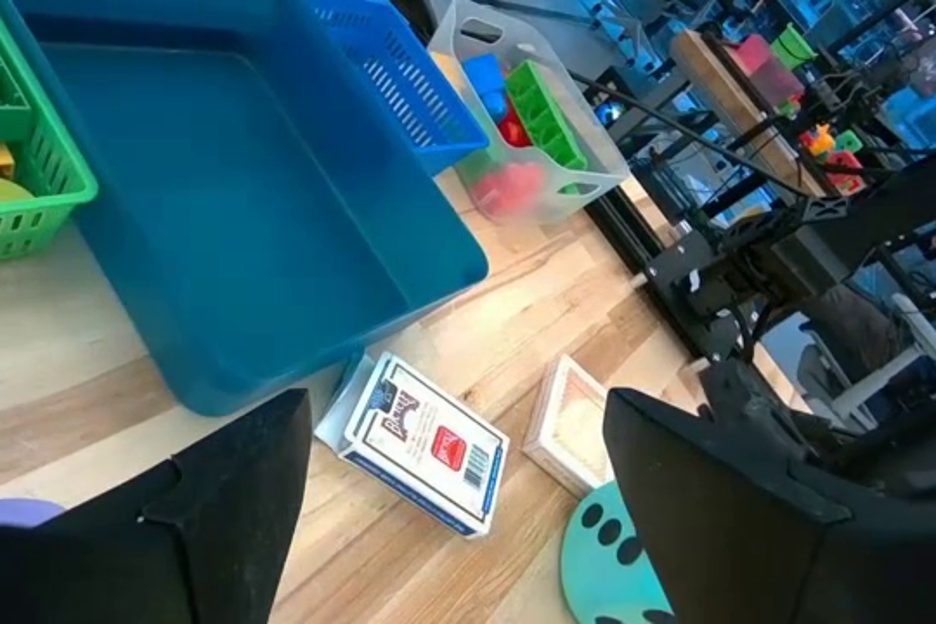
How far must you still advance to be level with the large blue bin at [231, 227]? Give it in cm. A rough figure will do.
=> about 23 centimetres
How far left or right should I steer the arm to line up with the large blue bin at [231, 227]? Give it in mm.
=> left by 119 millimetres
